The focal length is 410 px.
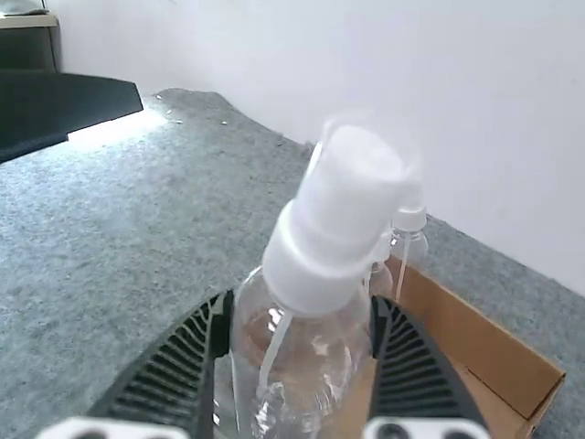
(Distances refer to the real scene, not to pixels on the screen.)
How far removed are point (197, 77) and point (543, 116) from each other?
0.599 meters

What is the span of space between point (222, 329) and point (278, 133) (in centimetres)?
58.9

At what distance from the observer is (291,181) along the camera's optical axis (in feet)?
1.789

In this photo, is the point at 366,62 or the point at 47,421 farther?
the point at 366,62

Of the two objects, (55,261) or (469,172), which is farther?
(469,172)

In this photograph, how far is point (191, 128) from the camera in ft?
2.087

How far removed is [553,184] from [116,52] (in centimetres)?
93.6

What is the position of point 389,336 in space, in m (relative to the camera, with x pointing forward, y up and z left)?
(0.107, -0.030, -0.023)

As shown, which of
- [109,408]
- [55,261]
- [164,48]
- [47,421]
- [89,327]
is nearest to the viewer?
[109,408]

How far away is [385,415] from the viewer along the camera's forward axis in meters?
0.082

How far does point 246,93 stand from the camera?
0.718 m

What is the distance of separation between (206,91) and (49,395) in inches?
24.36

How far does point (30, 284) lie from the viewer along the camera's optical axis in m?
0.329

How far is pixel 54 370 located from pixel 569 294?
1.658ft

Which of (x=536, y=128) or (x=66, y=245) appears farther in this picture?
(x=536, y=128)

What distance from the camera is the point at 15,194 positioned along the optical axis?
0.417 meters

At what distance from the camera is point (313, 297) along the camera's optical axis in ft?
0.333

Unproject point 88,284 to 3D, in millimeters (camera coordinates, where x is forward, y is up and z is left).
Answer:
(339, -53, 174)

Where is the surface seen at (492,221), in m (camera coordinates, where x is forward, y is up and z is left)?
(0.509, -0.002, -0.236)

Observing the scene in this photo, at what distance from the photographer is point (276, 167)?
56.9 centimetres

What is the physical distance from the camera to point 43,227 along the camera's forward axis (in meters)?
0.387

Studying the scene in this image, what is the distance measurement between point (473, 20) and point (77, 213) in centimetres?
45.4

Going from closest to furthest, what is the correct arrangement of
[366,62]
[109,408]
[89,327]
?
[109,408], [89,327], [366,62]
